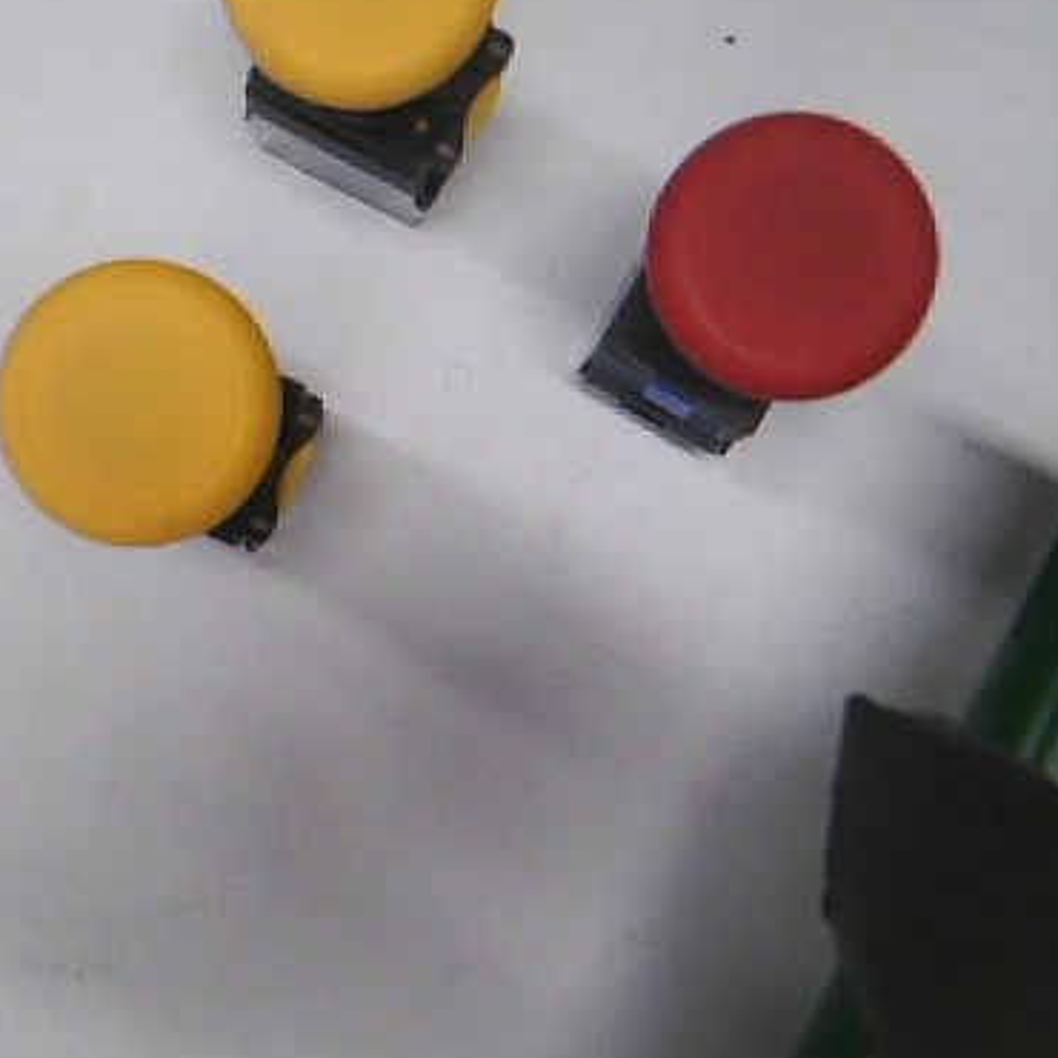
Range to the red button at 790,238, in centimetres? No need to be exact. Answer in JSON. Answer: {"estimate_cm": 19}
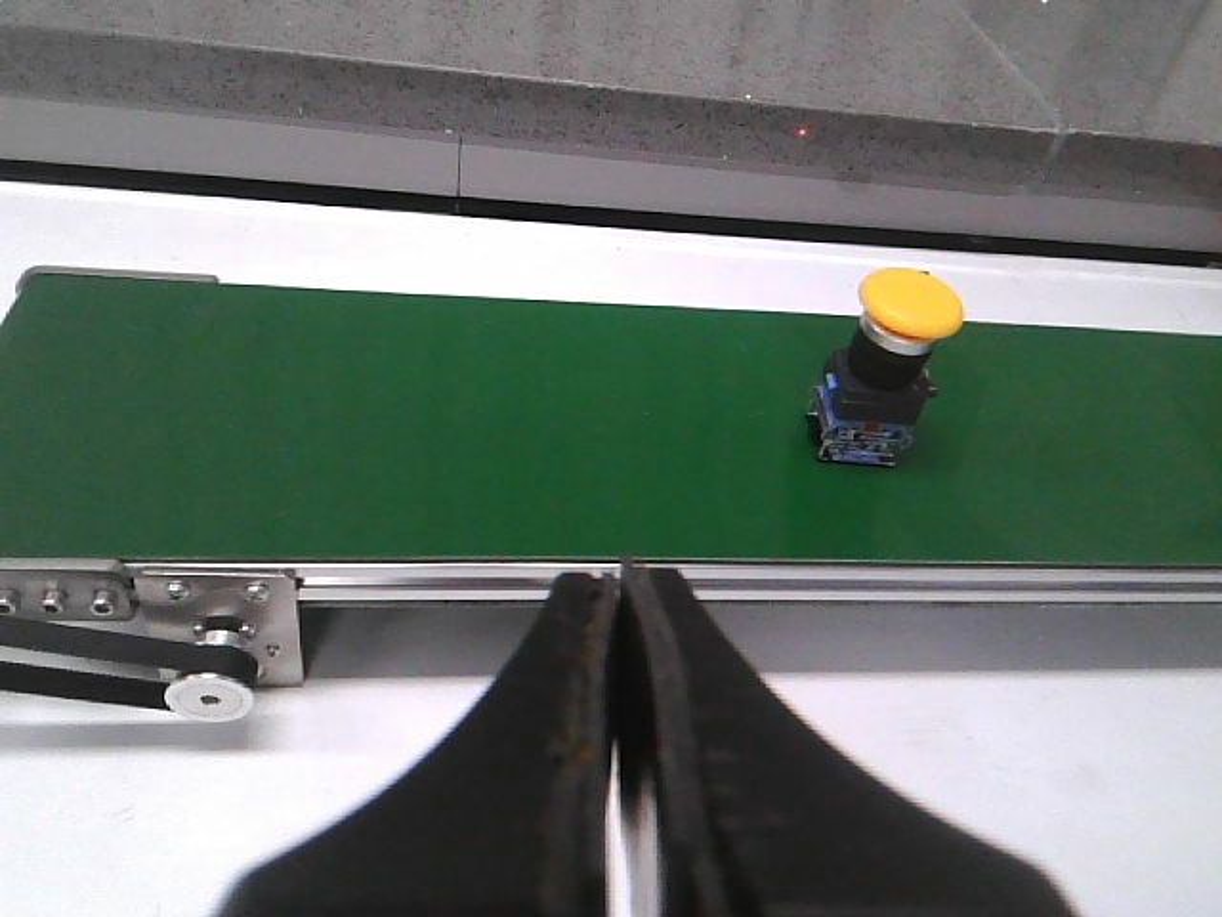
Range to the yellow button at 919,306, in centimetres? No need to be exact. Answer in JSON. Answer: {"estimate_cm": 33}
